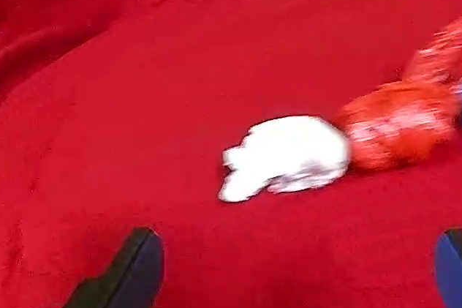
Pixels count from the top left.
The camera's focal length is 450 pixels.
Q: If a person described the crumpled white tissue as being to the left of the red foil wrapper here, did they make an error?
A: No
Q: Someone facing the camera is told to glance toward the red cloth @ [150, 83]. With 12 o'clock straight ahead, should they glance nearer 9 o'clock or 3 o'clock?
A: 3 o'clock
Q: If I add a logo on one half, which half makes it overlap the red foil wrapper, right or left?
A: Right
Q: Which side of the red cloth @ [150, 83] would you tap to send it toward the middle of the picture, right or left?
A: Left
